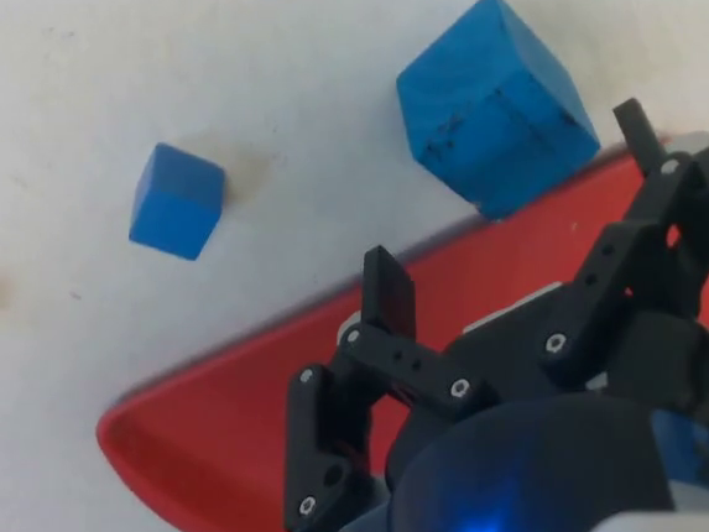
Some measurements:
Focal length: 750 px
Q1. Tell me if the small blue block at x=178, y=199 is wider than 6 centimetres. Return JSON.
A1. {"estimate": false}

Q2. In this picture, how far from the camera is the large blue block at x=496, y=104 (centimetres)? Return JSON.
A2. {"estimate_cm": 23.8}

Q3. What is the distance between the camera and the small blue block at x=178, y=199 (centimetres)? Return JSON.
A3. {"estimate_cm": 28.7}

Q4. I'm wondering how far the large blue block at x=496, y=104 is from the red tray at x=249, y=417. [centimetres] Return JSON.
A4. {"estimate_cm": 27.0}

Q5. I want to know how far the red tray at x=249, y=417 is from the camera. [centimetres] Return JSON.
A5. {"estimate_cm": 44.2}

